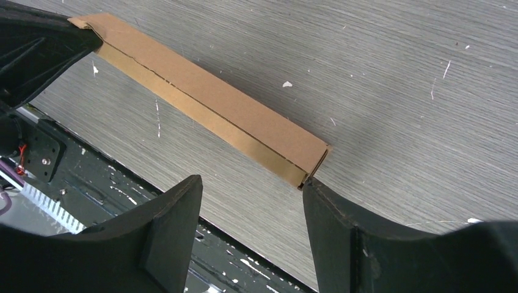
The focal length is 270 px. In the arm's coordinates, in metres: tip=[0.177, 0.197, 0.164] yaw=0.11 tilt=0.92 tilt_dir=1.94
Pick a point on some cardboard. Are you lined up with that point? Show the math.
Cardboard: pixel (259, 132)
Spot straight below the gripper: (295, 166)
Error right in the picture ≈ 0.001 m
Error up in the picture ≈ 0.028 m
Picture right, in the arm's axes = (cos(yaw), sin(yaw)) = (cos(0.11), sin(0.11)) = (0.994, 0.110)
Picture up, in the arm's axes = (-sin(yaw), cos(yaw)) = (-0.110, 0.994)
Move = error right · picture right + error up · picture up = 0.001 · (0.994, 0.110) + 0.028 · (-0.110, 0.994) = (-0.002, 0.028) m
Target = tip + move = (0.177, 0.197) + (-0.002, 0.028) = (0.175, 0.225) m
Distance to move = √((-0.002)² + 0.028²) = 0.028 m
Lined up (within 0.02 m)? 0.028 ≥ 0.02, so no
